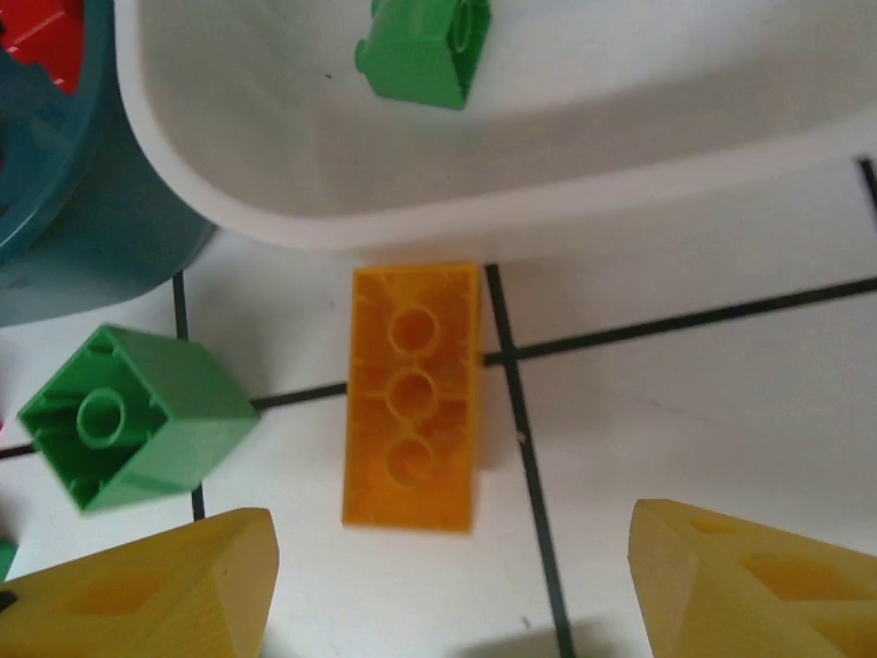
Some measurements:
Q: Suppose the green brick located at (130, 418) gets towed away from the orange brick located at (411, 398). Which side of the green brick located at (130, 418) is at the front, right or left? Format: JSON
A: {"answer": "left"}
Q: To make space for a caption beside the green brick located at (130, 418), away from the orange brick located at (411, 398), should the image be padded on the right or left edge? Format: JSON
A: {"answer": "left"}
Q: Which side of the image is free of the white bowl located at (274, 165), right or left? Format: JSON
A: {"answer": "right"}
